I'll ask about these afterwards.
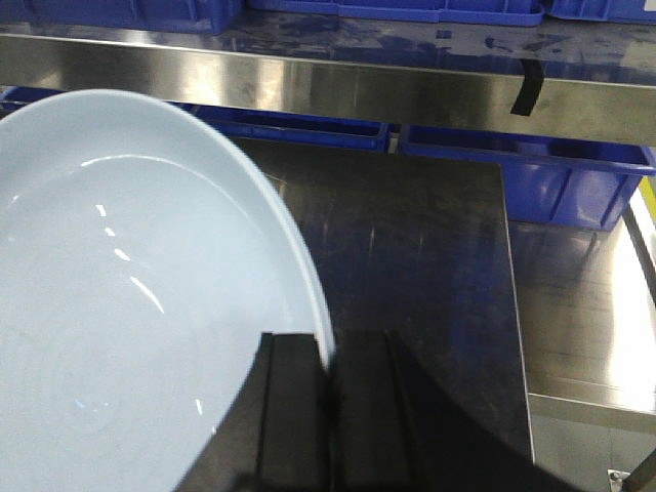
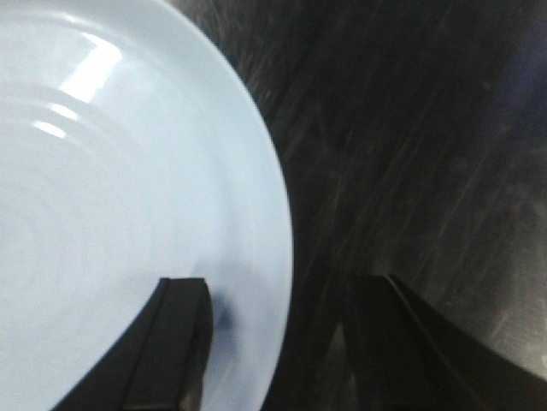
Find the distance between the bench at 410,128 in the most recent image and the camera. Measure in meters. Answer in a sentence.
The depth at the bench at 410,128 in the most recent image is 0.151 m.
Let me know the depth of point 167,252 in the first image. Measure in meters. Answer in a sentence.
Point 167,252 in the first image sits 0.167 m from the camera.
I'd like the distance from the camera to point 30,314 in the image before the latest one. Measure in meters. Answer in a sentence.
Point 30,314 in the image before the latest one sits 0.173 m from the camera.
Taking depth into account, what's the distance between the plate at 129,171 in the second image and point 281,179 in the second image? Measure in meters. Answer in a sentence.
The segment joining the plate at 129,171 in the second image and point 281,179 in the second image has a length of 0.052 m.
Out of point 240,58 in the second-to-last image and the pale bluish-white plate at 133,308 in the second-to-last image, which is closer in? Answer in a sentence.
Out of point 240,58 in the second-to-last image and the pale bluish-white plate at 133,308 in the second-to-last image, closest to the camera is the pale bluish-white plate at 133,308 in the second-to-last image.
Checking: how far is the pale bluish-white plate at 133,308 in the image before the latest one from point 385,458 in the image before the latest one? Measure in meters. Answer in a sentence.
From the pale bluish-white plate at 133,308 in the image before the latest one to point 385,458 in the image before the latest one it is 0.115 m.
